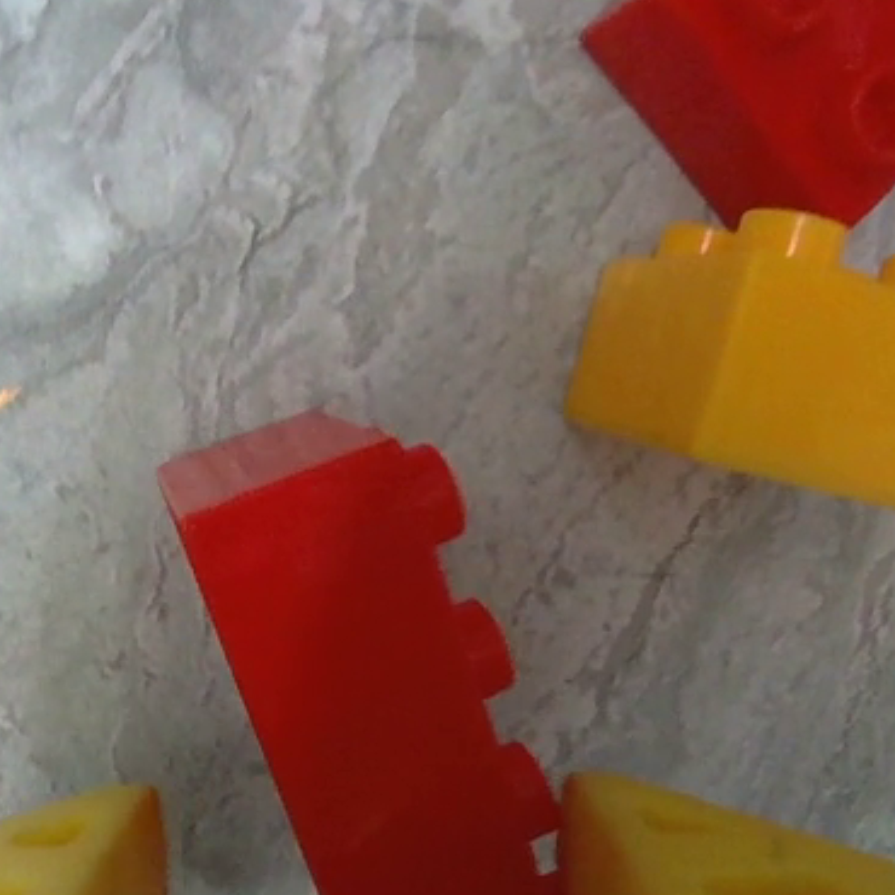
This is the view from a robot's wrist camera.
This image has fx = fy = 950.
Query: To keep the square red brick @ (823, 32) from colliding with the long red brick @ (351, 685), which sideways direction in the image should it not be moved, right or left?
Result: left
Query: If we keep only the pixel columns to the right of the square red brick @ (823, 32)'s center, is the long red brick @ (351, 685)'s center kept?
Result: no
